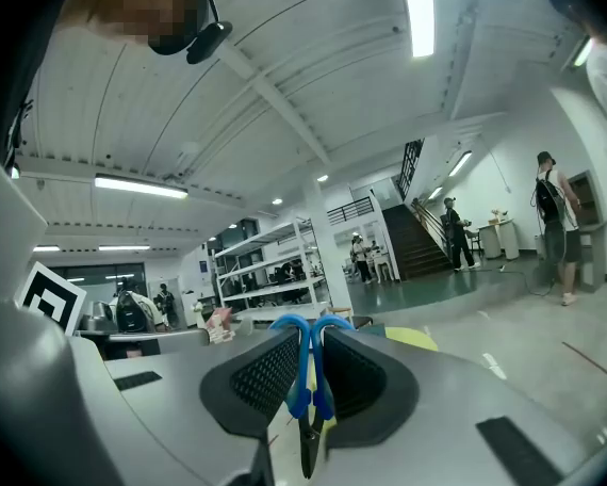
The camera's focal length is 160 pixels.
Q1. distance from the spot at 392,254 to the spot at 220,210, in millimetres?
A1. Just about 4026 millimetres.

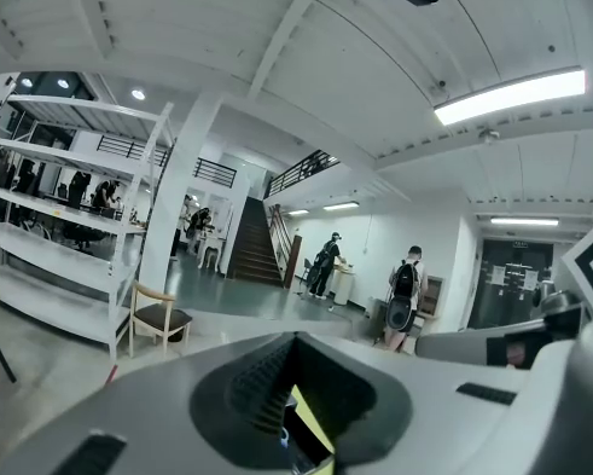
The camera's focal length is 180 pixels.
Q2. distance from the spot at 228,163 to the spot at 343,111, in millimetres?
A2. Just about 5551 millimetres.

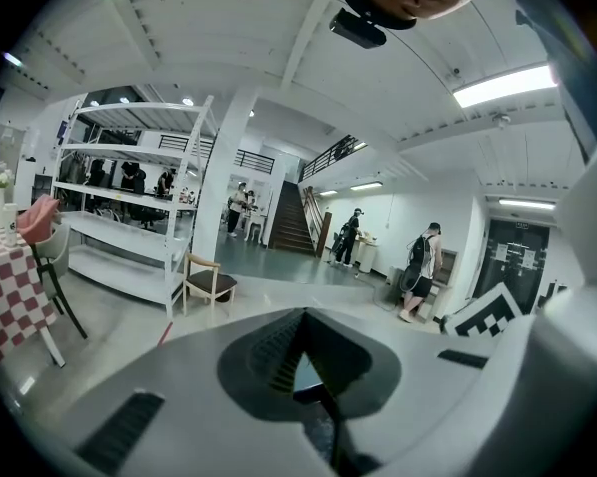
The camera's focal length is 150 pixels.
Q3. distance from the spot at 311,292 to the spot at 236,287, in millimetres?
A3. Just about 1043 millimetres.

